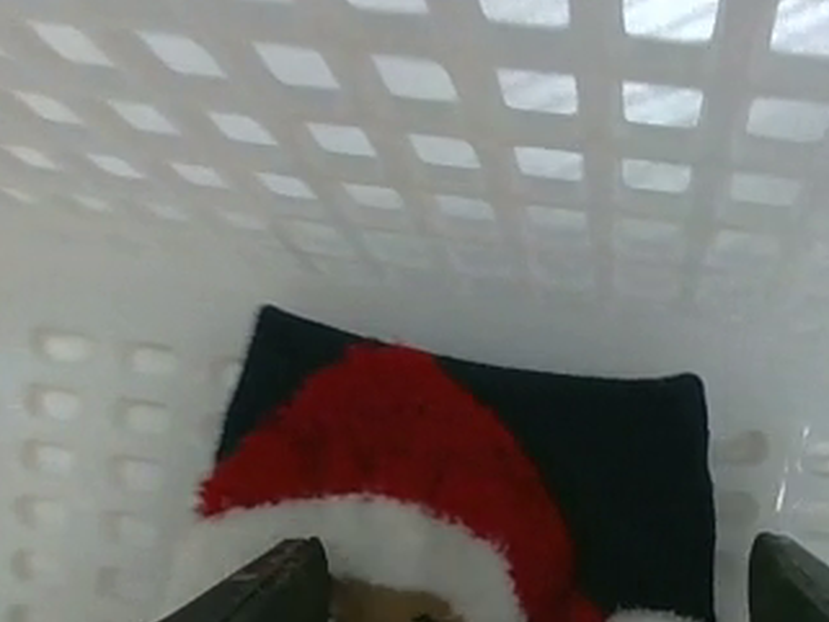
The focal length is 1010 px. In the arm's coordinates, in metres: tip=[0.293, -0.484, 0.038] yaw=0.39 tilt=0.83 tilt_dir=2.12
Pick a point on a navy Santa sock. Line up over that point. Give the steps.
Navy Santa sock: pixel (437, 460)
Where the gripper would land: (533, 567)
Error right in the image ~ -0.013 m
Error up in the image ~ 0.016 m
Image right, in the arm's axes = (cos(yaw), sin(yaw)) = (cos(0.39), sin(0.39)) = (0.925, 0.380)
Image up, in the arm's axes = (-sin(yaw), cos(yaw)) = (-0.380, 0.925)
Move = error right * image right + error up * image up = -0.013 * (0.925, 0.380) + 0.016 * (-0.380, 0.925) = (-0.018, 0.010) m
Goal = tip + move = (0.293, -0.484) + (-0.018, 0.010) = (0.275, -0.474) m
Distance to move = sqrt((-0.018)**2 + 0.010**2) = 0.021 m
Lined up to begin with (within 0.02 m)? 0.021 >= 0.02, so no
